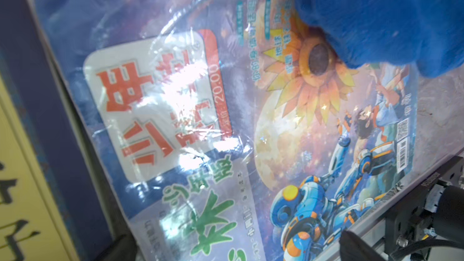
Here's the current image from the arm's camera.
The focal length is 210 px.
Input: In this photo, which way must the book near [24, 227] travel vertically to reach the cover near [251, 141]: up or down?
Output: up
Input: In the wrist camera image, does the cover near [251, 141] need to be moved right or left to be at the book?
Output: left
Input: If the gripper picked up the cover near [251, 141], would it bring it closer to the camera or farther from the camera to place it at the book?
Output: closer
